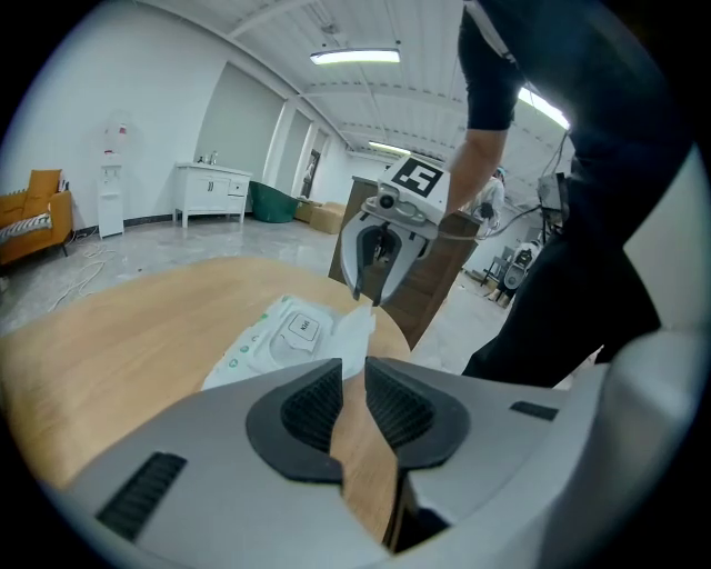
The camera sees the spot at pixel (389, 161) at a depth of 4.354 meters.
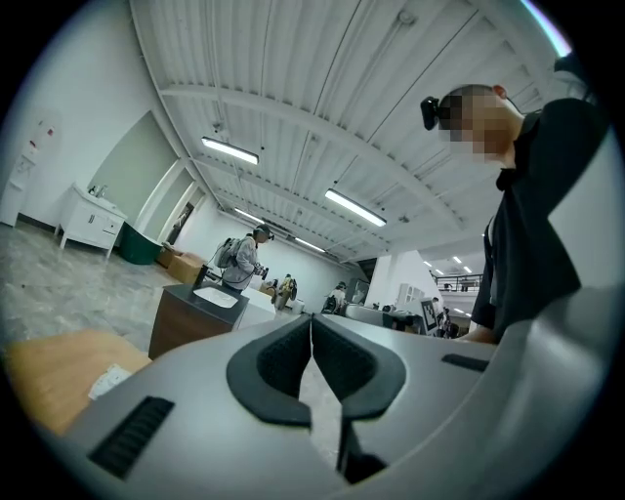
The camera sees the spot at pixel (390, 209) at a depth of 2.504 meters.
